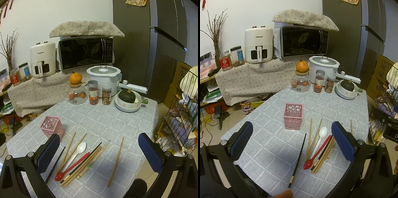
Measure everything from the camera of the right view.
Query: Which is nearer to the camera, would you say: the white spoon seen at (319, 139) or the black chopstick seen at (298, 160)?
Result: the black chopstick
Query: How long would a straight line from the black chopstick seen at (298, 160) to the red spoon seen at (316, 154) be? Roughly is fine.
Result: approximately 7 cm
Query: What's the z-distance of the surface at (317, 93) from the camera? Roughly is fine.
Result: approximately 63 cm
